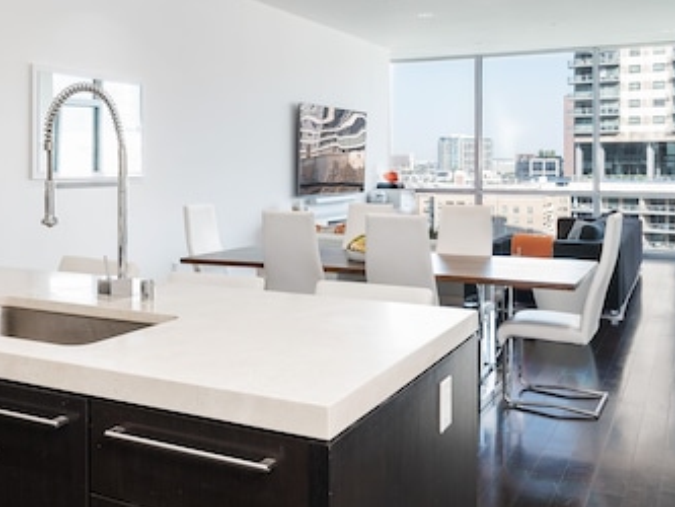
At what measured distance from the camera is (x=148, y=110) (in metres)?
5.95

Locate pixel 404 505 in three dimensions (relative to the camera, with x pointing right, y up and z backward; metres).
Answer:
(0.13, -0.49, -1.57)

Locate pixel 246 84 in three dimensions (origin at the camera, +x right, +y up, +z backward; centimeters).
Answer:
(-88, 163, -733)

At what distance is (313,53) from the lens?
8.65 m

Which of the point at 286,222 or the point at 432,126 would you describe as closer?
the point at 286,222

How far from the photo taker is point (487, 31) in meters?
9.34

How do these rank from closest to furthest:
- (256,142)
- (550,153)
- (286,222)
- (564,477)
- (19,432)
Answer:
(19,432)
(564,477)
(286,222)
(256,142)
(550,153)

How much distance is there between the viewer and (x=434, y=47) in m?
10.6

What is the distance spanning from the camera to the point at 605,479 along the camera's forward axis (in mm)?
3330

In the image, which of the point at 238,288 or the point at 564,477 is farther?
the point at 564,477

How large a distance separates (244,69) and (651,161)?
6.33 meters

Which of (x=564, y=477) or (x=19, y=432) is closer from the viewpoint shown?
(x=19, y=432)

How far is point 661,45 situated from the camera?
10631 mm

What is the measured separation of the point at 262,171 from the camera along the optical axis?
25.2 feet

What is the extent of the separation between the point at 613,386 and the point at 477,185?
23.2 feet

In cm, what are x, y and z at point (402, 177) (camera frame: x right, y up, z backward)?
(94, 113, -1147)

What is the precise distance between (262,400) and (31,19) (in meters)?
4.31

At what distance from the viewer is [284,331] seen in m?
1.80

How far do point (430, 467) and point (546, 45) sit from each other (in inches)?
387

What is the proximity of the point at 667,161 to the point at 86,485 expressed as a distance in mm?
10724

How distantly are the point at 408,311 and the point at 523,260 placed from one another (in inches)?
108

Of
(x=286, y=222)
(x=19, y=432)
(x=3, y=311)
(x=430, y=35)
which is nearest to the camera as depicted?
(x=19, y=432)

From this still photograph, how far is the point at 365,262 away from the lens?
172 inches
